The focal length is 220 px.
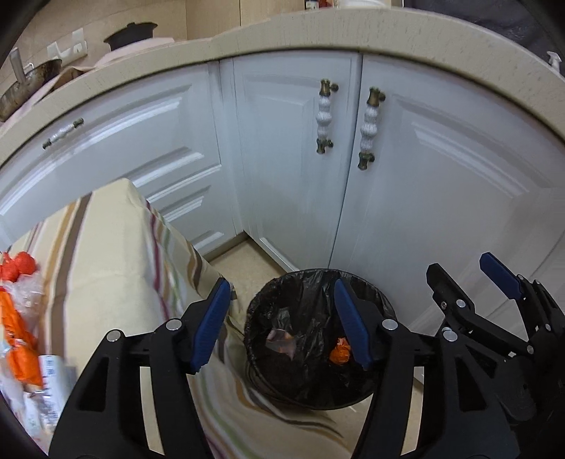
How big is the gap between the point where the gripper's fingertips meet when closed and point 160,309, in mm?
122

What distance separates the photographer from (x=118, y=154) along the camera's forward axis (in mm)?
389

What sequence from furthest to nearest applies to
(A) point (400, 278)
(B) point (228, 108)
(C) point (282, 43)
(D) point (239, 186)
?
(D) point (239, 186), (B) point (228, 108), (A) point (400, 278), (C) point (282, 43)

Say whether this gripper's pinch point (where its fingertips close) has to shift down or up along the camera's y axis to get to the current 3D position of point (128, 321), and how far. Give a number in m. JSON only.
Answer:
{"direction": "down", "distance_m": 0.036}

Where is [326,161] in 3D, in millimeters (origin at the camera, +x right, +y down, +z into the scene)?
(74, -115, 359)

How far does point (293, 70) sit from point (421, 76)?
21.4 centimetres

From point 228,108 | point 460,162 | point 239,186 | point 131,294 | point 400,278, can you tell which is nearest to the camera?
point 131,294

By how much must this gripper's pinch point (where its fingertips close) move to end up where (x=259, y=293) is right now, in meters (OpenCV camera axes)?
(-0.042, 0.082, 0.248)

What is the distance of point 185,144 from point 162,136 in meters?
0.07

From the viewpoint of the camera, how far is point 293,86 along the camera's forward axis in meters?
0.32

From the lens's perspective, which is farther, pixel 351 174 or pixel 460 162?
pixel 351 174

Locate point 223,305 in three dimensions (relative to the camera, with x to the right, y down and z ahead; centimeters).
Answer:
(-3.1, 4.0, 10.4)

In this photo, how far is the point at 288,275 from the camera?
0.42 meters

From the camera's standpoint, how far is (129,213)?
0.715 feet

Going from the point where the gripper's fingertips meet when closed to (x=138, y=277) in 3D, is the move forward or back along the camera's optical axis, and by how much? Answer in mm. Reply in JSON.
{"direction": "forward", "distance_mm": 31}

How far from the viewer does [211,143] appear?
0.57 metres

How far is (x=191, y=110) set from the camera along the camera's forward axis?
0.47 m

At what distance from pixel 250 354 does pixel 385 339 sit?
1.006ft

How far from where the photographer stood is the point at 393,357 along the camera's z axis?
57 mm

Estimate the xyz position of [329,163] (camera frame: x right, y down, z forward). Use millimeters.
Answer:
(79, -111, 357)

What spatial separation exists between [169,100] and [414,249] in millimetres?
606

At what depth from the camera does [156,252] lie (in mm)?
217

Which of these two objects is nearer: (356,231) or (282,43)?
(282,43)

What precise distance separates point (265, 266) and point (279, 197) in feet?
1.31

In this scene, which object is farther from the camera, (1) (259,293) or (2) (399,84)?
(1) (259,293)

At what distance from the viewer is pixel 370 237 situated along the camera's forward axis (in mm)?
368

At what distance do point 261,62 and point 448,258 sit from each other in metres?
0.48
